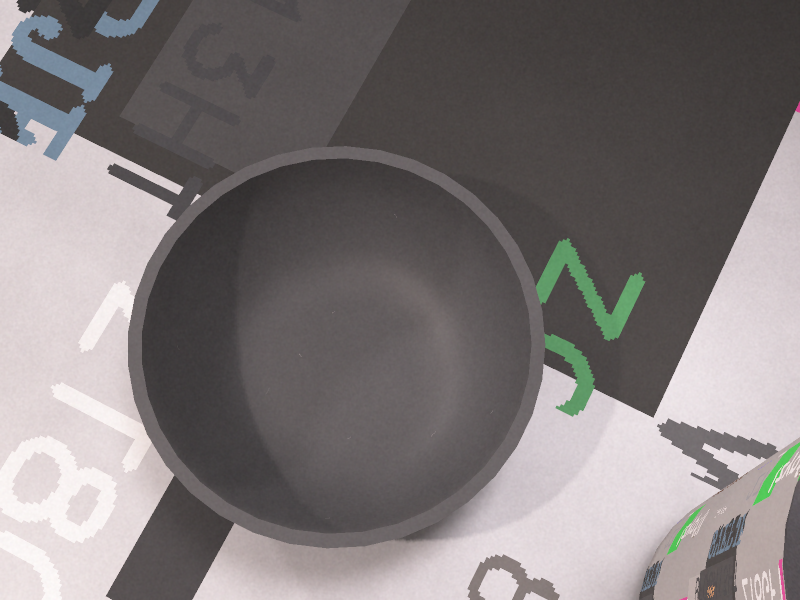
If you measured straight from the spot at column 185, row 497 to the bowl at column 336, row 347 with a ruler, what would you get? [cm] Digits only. 4.9
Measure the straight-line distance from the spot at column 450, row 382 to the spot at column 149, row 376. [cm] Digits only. 7.0
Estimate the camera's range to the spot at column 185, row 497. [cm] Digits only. 30.7
